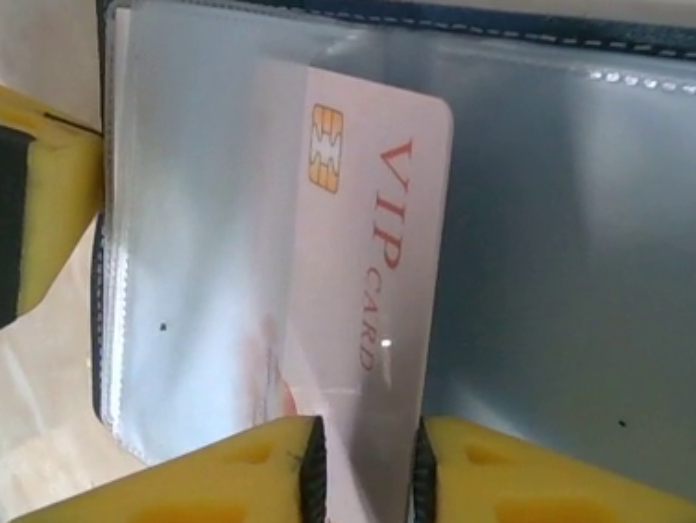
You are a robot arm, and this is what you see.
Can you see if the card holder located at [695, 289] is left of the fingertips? No.
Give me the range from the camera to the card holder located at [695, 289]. I'd say 9.2 cm.
